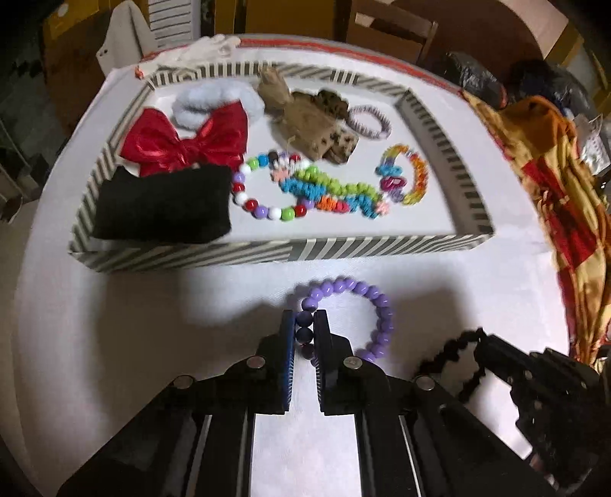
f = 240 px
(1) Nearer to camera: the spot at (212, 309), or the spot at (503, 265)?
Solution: the spot at (212, 309)
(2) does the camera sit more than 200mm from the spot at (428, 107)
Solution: yes
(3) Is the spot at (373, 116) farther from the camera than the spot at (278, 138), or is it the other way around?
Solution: the spot at (373, 116)
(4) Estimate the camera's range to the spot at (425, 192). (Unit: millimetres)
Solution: 205mm
